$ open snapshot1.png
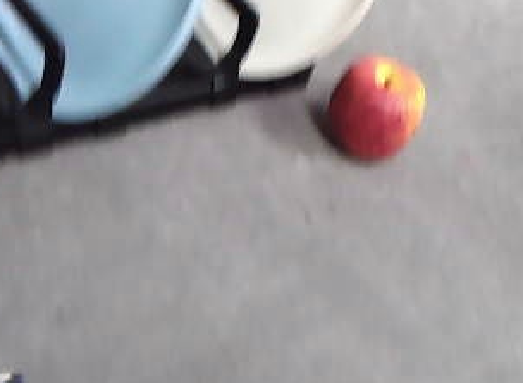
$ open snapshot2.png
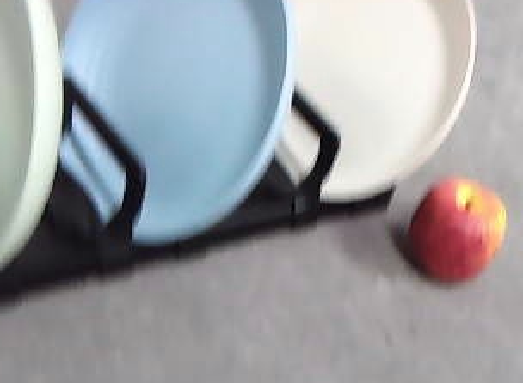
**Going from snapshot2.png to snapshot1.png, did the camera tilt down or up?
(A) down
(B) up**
(A)

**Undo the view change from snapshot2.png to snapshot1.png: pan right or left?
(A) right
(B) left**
(B)

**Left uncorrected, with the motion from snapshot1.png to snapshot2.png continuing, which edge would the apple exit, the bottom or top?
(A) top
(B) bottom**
(B)

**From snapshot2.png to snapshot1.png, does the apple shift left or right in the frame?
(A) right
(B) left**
(B)

